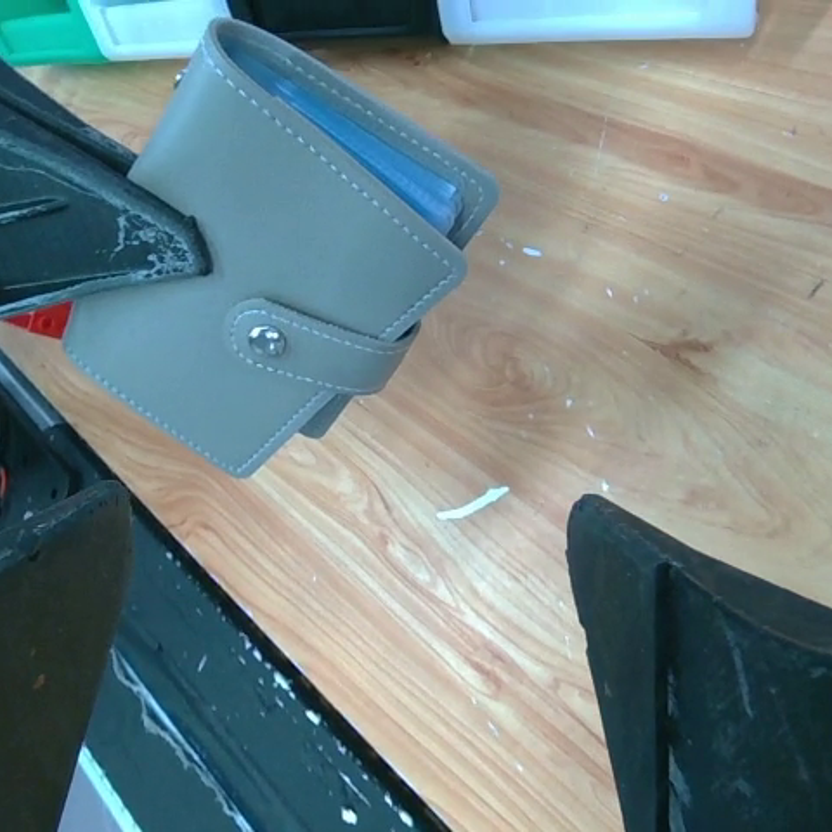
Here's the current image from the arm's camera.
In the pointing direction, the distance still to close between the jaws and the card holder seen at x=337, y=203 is 0.061 metres.
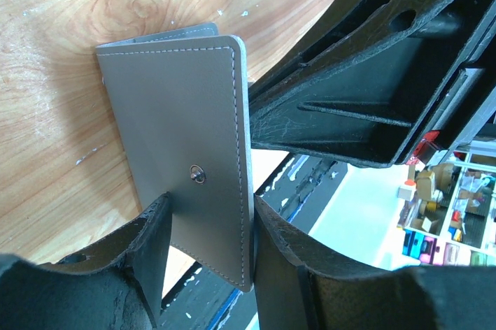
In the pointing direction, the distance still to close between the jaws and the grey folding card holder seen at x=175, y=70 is 0.015 metres.
